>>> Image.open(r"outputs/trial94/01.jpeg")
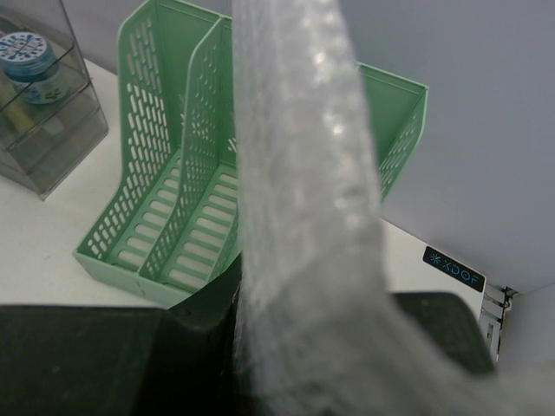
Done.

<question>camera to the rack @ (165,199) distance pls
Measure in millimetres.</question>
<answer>about 550 millimeters</answer>
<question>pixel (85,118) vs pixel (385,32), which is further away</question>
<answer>pixel (85,118)</answer>
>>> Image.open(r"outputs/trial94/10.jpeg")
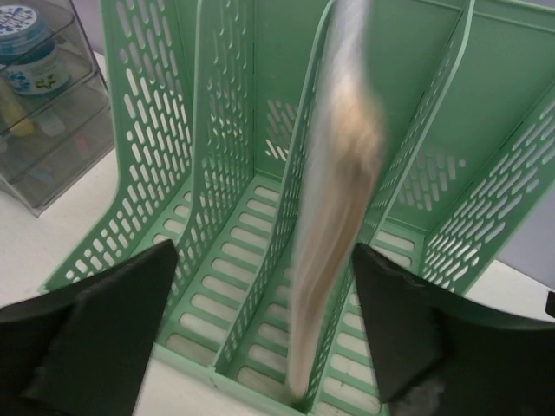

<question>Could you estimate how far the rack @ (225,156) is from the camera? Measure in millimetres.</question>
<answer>about 345 millimeters</answer>
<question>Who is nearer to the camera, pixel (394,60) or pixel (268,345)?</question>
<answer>pixel (394,60)</answer>
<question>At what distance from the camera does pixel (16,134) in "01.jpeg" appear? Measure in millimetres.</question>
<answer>about 436 millimeters</answer>
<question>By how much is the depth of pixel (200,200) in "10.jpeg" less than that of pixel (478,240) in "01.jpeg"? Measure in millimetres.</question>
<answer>213 millimeters</answer>
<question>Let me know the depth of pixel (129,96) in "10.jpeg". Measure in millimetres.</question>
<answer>about 292 millimeters</answer>
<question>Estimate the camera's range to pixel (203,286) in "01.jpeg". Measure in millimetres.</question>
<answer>about 94 millimeters</answer>
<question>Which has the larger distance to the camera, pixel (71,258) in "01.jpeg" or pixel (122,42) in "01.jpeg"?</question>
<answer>pixel (71,258) in "01.jpeg"</answer>
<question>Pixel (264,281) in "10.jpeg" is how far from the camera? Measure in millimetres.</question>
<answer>about 363 millimeters</answer>
